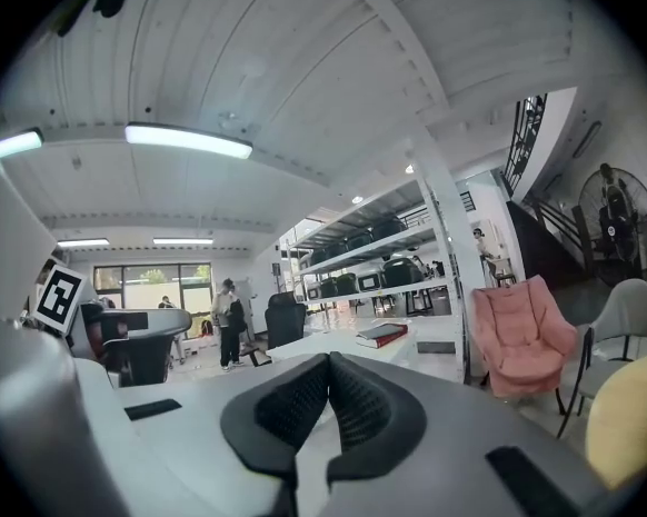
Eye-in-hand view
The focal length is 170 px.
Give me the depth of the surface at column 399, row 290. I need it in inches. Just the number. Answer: 52.6
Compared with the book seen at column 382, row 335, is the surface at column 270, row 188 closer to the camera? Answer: No.
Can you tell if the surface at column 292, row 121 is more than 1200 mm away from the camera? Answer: Yes.
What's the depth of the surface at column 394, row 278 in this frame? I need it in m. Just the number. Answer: 1.504
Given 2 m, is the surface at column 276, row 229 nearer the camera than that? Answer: No.
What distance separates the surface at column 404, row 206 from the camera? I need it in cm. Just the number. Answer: 181.3
